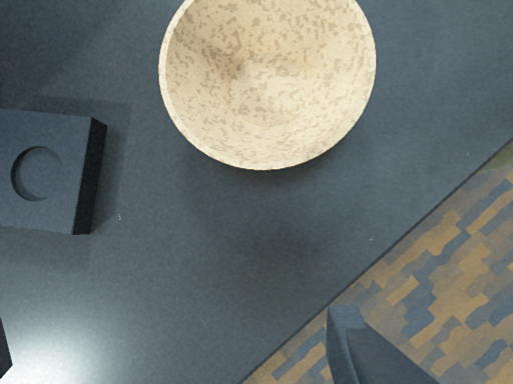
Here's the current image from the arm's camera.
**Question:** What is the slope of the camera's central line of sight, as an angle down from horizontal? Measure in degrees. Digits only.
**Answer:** 82

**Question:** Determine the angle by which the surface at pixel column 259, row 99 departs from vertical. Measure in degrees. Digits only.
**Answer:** 90

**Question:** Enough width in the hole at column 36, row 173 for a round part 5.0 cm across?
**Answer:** no

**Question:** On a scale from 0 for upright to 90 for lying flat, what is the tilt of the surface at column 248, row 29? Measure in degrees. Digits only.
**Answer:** 41

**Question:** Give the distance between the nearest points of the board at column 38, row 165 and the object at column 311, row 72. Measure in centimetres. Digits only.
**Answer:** 4.9

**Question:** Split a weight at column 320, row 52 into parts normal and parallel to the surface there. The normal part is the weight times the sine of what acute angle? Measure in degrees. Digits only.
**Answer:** 41

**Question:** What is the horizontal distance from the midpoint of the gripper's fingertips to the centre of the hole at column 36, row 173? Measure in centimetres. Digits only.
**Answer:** 11.5

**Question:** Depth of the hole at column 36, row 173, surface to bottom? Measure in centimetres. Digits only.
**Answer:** 0.3

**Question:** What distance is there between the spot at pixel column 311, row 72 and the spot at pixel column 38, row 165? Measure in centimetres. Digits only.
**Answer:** 15.3

